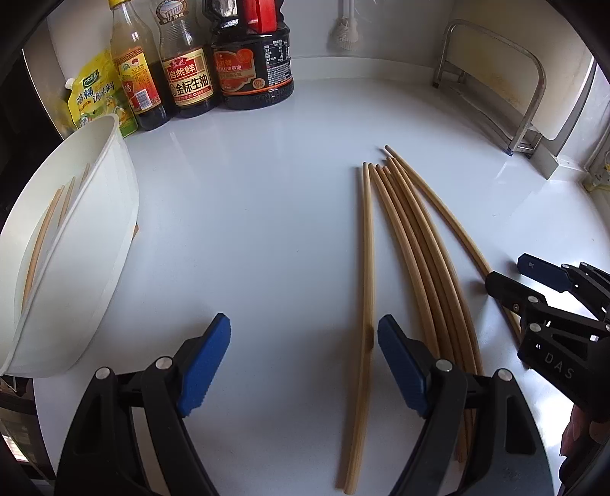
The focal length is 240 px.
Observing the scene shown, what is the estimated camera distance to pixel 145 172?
0.206 m

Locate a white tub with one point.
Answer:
(87, 248)

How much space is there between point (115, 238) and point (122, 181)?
45mm

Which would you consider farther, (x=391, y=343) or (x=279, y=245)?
(x=279, y=245)

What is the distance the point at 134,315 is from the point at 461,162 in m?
0.336

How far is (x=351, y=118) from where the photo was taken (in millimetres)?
232

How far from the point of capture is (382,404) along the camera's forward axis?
106mm

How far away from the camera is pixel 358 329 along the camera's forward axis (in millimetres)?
127

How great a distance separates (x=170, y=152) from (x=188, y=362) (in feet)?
0.801

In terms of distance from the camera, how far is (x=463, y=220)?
162mm

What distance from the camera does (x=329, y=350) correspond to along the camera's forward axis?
4.82 inches

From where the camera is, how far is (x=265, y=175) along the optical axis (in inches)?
7.38

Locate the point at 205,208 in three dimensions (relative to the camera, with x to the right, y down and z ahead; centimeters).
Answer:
(-7.9, -3.7, 17.3)

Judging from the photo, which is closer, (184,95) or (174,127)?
(184,95)

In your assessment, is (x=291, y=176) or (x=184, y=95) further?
(x=184, y=95)

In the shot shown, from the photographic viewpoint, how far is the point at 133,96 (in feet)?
0.644

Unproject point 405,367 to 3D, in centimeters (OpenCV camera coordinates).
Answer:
(4.0, 4.4, 7.8)

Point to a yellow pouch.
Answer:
(95, 95)

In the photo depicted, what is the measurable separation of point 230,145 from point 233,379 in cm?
21.2
